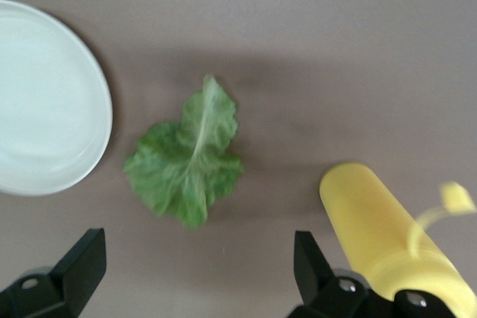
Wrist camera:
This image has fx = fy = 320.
Q1. Given that the leaf won't move, must the white plate at (35, 103) go left or right to reach it?
A1. right

Q2. In the picture, would the white plate at (35, 103) be moved right or left to get to the yellow bottle?
A2. right

Q3. Up or down in the image: which way must the yellow bottle move to reach the white plate at (35, 103)?
A3. up

Q4. Considering only the image's vertical axis, to reach the leaf, which way does the yellow bottle need to move?
A4. up

Q5. fingertips past the yellow bottle after moving the gripper 0.039 m forward? Reply YES or NO.
A5. NO

